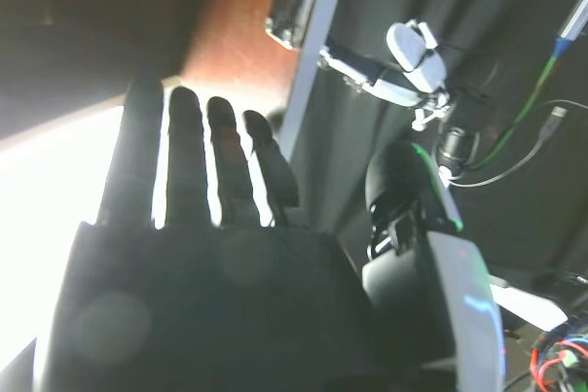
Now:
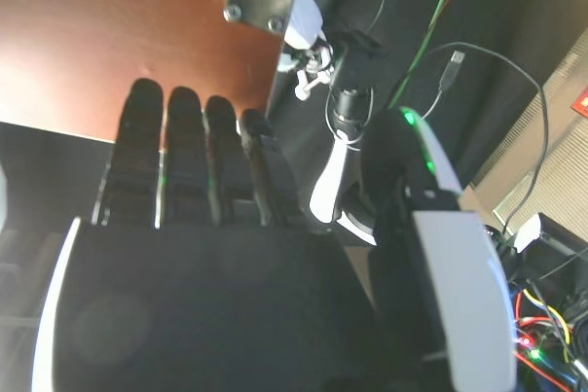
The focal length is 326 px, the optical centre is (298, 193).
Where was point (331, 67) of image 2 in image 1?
[445, 107]
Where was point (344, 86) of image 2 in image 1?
[453, 124]
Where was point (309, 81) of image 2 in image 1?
[425, 116]
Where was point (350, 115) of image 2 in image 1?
[456, 153]
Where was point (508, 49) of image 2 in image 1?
out of view
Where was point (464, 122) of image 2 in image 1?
[577, 207]
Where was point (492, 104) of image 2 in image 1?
out of view
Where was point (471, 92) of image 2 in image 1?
[587, 177]
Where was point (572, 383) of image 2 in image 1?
out of view
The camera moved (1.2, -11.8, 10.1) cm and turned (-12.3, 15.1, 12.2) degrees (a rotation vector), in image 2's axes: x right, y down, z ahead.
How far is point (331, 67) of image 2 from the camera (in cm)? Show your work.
In image 1: (445, 107)
Lens distortion: small
Without the rotation = (445, 107) rotated by (12.3, -15.1, -12.2) degrees = (331, 15)
Parallax in y = 15 − 67 = -52 px
Pixels from centre = 15 − 193 = -178 px
Depth = (focal length × move down − pixels from centre × move ahead) / parallax = (326 × (-11.8) − (-178) × 10.1) / (-52) = (-3846.8 − (-1797.8)) / (-52) = -2049 / (-52) = 39.4 cm
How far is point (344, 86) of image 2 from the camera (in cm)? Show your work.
In image 1: (453, 124)
Lens distortion: small
Without the rotation = (453, 124) rotated by (12.3, -15.1, -12.2) degrees = (341, 32)
Parallax in y = 32 − 86 = -54 px
Pixels from centre = 32 − 193 = -161 px
Depth = (focal length × move down − pixels from centre × move ahead) / parallax = (326 × (-11.8) − (-161) × 10.1) / (-54) = (-3846.8 − (-1626.1)) / (-54) = -2220.7 / (-54) = 41.1 cm
